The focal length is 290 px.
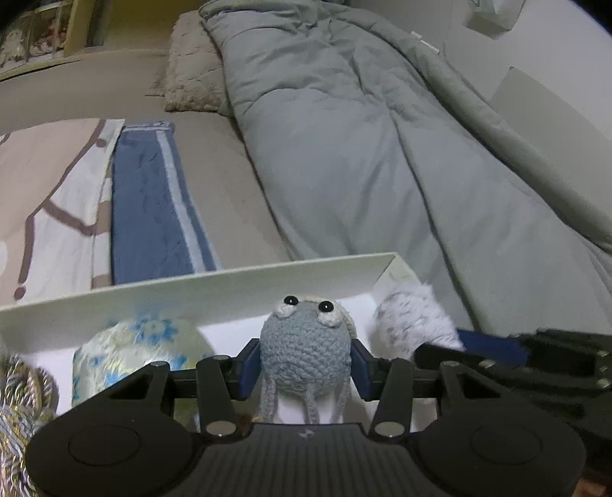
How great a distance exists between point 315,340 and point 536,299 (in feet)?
0.587

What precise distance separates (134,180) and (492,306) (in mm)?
347

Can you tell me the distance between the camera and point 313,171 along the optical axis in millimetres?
279

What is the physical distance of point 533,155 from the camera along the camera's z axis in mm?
333

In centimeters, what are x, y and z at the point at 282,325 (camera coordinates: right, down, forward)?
(-1.1, 2.2, 13.2)

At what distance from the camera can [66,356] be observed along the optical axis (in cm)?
12.5

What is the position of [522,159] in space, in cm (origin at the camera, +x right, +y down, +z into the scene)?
(36.8, -20.3, 34.9)

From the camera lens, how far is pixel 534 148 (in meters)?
0.335

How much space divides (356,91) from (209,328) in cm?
39.7

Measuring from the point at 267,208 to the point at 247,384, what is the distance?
0.840 feet

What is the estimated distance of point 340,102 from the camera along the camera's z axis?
334 mm

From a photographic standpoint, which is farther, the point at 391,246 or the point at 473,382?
the point at 391,246

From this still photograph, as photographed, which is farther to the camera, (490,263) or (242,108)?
(242,108)

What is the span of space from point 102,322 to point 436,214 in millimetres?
262

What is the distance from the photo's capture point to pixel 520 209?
8.14 inches

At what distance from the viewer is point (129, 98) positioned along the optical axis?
413 mm

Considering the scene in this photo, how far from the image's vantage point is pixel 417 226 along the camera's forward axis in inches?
9.24

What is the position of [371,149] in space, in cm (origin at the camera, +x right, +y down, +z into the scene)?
(7.0, -13.8, 27.6)

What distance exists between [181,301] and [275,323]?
2.40 inches

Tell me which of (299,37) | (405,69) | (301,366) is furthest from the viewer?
(405,69)

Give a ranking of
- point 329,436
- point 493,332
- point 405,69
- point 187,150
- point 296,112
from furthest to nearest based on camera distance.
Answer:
point 405,69, point 187,150, point 296,112, point 493,332, point 329,436

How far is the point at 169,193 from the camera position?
0.850ft

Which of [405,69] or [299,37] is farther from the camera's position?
[405,69]
